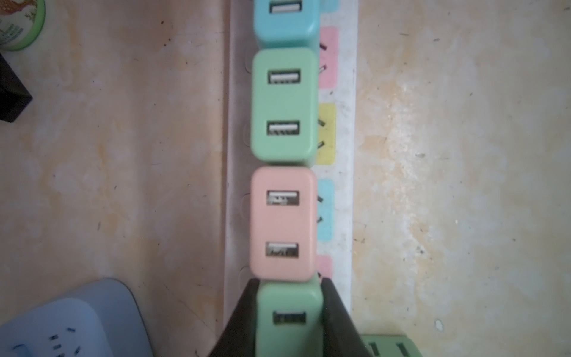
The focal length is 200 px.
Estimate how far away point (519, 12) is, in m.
0.135
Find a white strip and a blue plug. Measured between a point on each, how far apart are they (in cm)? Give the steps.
White strip: at (344, 185), depth: about 12.4 cm
Blue plug: at (285, 21), depth: about 7.5 cm
Gap in the image plane: about 6.9 cm
Depth gap = 12.4 - 7.5 = 4.9 cm
Total distance = sqrt(gap in the image plane^2 + depth gap^2) = sqrt(6.9^2 + 4.9^2) = 8.5 cm
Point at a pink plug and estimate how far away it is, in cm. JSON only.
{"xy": [282, 224], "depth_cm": 7.4}
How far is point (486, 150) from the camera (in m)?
0.137
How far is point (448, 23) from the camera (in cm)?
13.9
